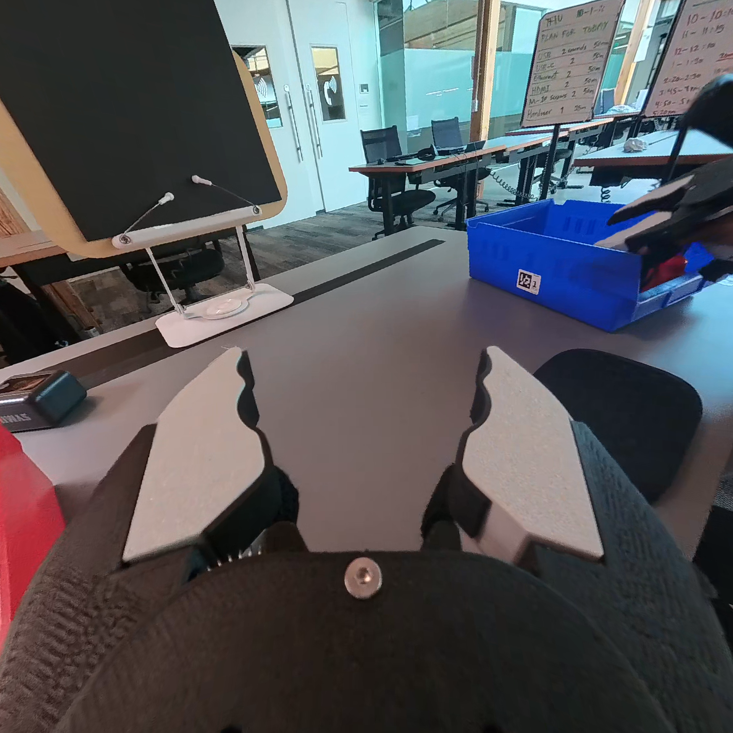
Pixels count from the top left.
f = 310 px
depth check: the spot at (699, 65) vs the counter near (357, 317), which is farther spot at (699, 65)
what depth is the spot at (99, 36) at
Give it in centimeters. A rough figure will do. 38
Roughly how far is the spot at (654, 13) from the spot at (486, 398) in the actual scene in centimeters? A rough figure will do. 807
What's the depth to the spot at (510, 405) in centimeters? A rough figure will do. 9
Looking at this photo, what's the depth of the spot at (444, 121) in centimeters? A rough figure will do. 354
